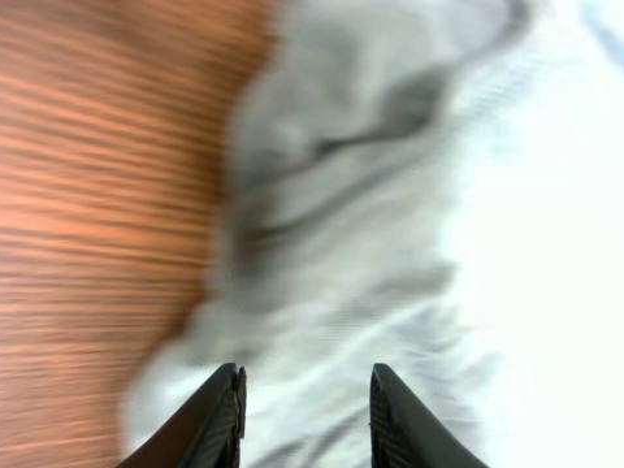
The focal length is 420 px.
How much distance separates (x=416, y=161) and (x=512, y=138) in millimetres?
40

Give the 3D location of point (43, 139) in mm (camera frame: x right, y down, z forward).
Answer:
(-57, -20, 89)

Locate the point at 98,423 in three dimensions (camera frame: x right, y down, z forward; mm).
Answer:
(-61, 54, 118)

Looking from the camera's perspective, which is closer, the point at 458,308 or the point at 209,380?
the point at 209,380

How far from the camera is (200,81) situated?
9.8 centimetres

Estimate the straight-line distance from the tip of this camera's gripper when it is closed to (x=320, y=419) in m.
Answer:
0.066

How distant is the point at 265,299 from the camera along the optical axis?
4.91 inches

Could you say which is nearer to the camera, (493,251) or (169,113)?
(169,113)

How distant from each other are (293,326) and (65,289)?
0.064m

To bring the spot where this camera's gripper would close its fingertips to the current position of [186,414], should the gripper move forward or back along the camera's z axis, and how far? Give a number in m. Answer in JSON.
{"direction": "back", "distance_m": 0.026}

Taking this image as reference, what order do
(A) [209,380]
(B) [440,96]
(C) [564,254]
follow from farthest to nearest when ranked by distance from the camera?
(C) [564,254] → (B) [440,96] → (A) [209,380]

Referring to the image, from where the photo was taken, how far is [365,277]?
0.137 m

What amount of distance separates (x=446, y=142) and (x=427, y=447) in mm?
97

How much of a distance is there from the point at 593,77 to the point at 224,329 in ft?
0.502

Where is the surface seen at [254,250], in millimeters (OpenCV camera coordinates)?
(-16, 5, 118)

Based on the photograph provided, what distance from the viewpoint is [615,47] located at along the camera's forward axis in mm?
148

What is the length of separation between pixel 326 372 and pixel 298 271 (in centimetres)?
4.3

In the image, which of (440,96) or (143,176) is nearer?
(143,176)

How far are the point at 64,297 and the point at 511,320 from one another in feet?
0.549

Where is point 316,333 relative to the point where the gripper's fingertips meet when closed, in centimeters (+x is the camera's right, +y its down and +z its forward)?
(0.3, -0.2, 4.2)

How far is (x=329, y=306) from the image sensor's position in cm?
13.5

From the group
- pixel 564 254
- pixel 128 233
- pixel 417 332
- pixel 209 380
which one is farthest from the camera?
pixel 564 254

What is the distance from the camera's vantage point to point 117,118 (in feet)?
0.307

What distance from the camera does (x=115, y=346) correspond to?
0.112 meters

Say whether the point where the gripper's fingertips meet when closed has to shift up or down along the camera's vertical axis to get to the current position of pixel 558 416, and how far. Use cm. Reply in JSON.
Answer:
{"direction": "down", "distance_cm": 6.8}

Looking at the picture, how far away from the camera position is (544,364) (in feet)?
0.677

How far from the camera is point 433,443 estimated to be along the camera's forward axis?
0.198 feet
